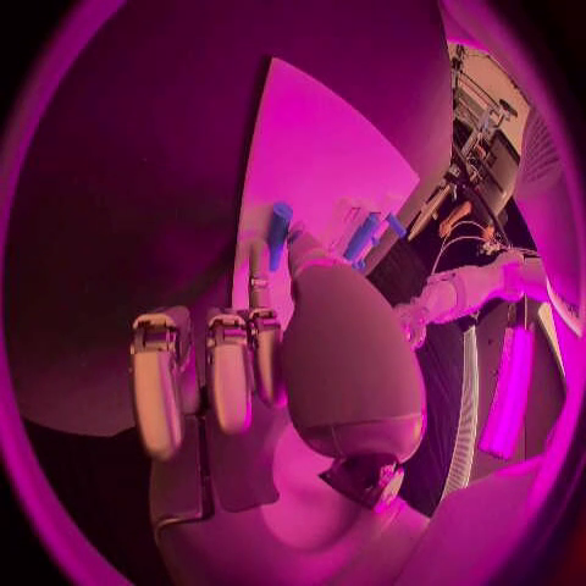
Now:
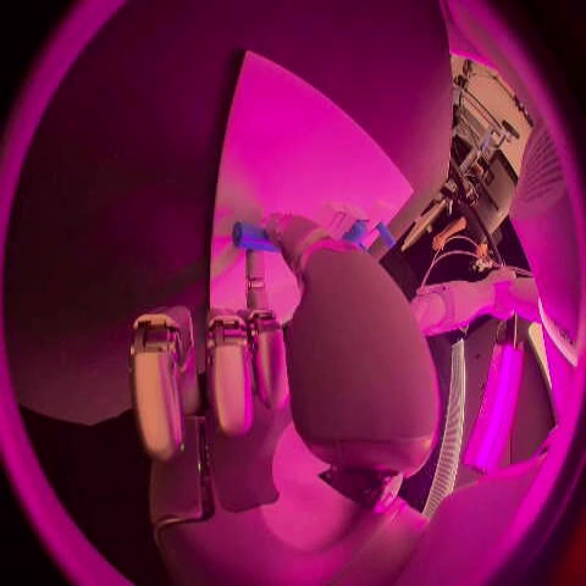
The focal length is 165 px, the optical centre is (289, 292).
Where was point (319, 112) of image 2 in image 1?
[334, 114]
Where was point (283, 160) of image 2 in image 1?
[303, 162]
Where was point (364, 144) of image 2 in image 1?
[374, 140]
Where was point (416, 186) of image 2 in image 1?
[422, 174]
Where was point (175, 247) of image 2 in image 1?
[200, 254]
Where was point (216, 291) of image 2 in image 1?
[237, 295]
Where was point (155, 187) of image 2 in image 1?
[181, 195]
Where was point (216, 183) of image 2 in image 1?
[241, 188]
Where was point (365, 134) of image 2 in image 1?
[374, 131]
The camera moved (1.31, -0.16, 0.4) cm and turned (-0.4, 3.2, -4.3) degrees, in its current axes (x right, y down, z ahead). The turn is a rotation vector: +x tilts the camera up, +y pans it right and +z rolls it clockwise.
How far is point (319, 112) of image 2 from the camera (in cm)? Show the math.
In image 1: (334, 114)
Lens distortion: too large to triangulate
Estimated depth ≈ 7.8 cm
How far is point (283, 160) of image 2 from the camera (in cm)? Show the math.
In image 1: (303, 162)
Lens distortion: too large to triangulate
Estimated depth ≈ 9.3 cm
